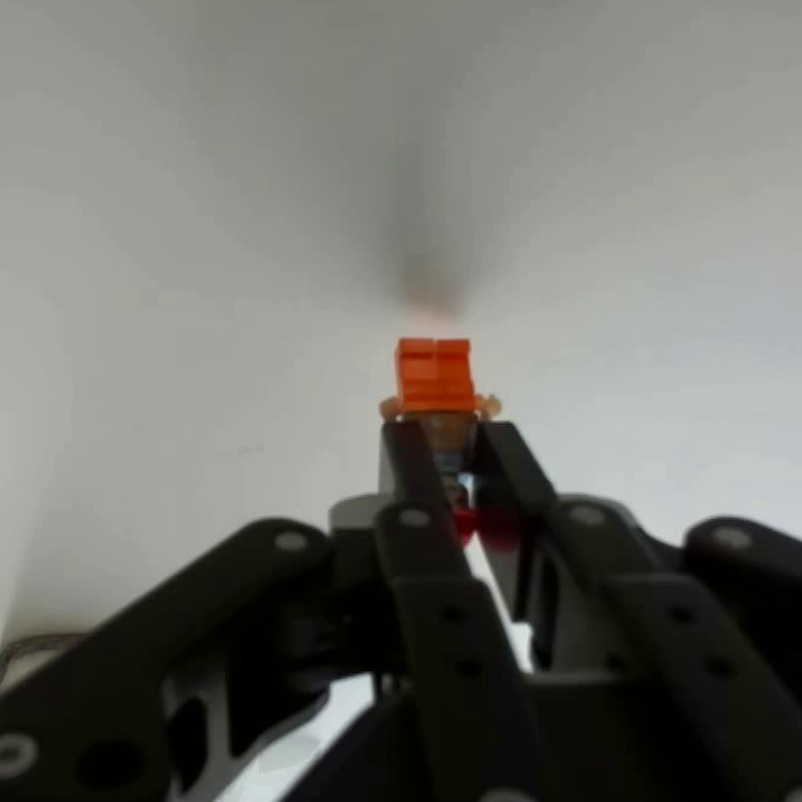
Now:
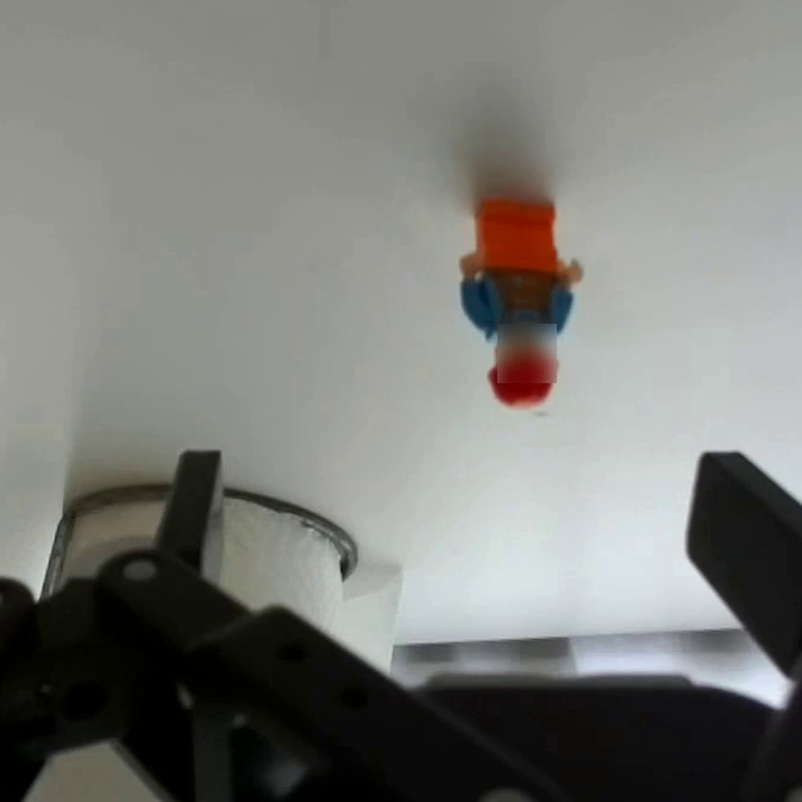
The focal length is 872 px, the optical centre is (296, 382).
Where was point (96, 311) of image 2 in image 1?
[52, 468]
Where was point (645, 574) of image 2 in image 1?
hidden
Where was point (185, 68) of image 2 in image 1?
[142, 286]
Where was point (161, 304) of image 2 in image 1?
[109, 468]
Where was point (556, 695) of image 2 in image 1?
on the gripper
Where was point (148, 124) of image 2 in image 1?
[110, 323]
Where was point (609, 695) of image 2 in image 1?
on the gripper
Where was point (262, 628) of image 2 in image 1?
on the gripper
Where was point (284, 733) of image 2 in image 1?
on the gripper
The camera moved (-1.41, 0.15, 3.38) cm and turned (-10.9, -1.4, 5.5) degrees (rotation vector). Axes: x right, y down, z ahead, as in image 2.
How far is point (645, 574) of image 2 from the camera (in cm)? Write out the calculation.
Match in image 1: hidden, so can't triangulate
Depth ~ 39.6 cm
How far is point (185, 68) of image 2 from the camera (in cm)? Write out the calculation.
Match in image 1: (142, 286)
Lens distortion: small
Without the rotation = (142, 286) rotated by (10.9, 1.4, -5.5) degrees = (141, 128)
Parallax in y = 128 - 68 = 60 px
Pixels from centre = 128 - 382 = -254 px
Depth = (focal length * move down - pixels from centre * move ahead) / parallax = (872 * 0.15 - (-254) * 3.38) / 60 = (130.8 - (-858.52)) / 60 = 989.32 / 60 = 16.5 cm
